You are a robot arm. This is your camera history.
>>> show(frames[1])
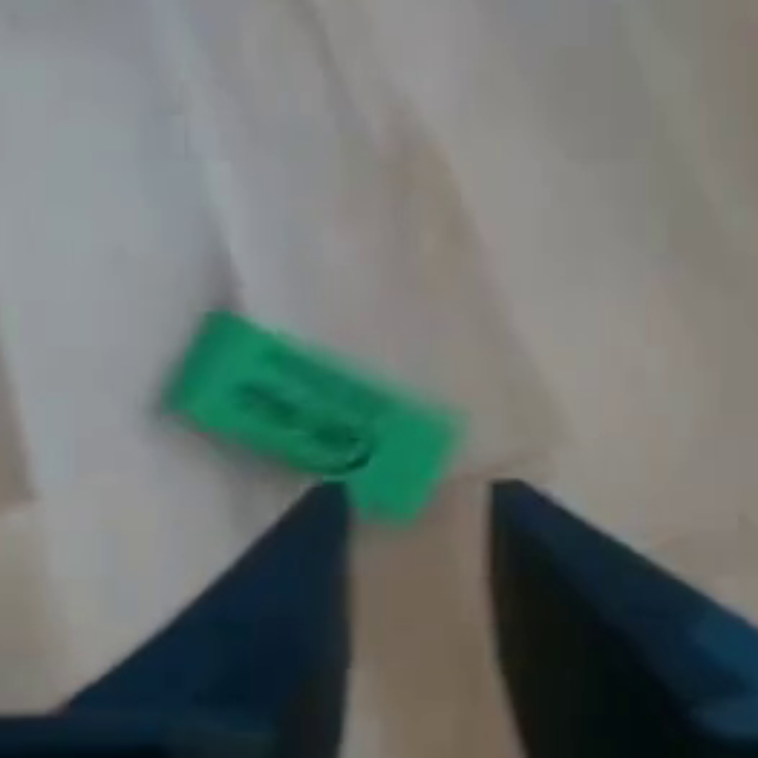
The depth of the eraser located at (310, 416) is 16.1 cm.
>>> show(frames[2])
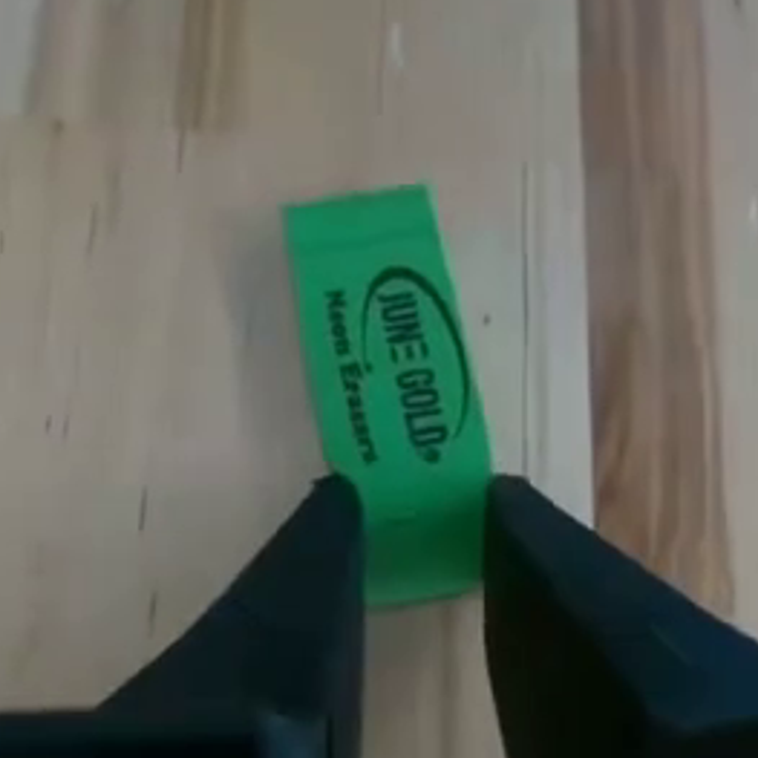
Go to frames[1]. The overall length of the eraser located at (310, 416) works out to 5.1 cm.
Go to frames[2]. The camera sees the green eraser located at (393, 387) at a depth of 10.3 cm.
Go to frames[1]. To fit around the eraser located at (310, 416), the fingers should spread 2.1 cm.
